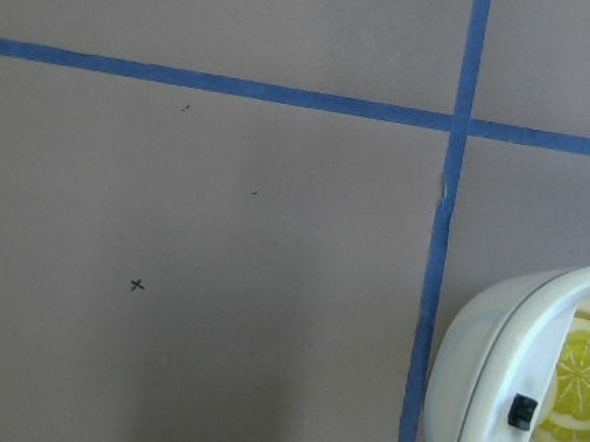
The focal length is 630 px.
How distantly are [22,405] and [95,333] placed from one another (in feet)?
0.192

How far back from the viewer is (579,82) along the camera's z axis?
1.196ft

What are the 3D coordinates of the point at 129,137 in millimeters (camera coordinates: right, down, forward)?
(-97, -49, 377)

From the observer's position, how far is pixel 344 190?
36.8 centimetres

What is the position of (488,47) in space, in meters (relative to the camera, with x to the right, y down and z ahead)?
(0.114, -0.102, 0.370)

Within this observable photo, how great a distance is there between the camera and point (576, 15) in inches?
14.48

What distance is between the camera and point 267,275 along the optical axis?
36.7 cm

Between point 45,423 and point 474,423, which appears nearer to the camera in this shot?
point 474,423

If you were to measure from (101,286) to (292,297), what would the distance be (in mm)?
111

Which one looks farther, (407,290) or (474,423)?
(407,290)

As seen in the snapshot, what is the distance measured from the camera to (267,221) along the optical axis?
1.211 ft

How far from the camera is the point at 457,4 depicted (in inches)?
14.66

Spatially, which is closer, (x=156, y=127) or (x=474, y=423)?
(x=474, y=423)

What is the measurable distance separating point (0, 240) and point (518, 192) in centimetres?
30.3

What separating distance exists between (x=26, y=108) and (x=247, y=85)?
0.132m

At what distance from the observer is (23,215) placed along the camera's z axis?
0.377 m

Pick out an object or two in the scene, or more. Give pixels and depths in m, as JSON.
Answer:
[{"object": "white bowl", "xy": [481, 375], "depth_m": 0.229}, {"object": "lemon", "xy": [585, 385], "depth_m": 0.343}]

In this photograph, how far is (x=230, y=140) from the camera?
374 millimetres
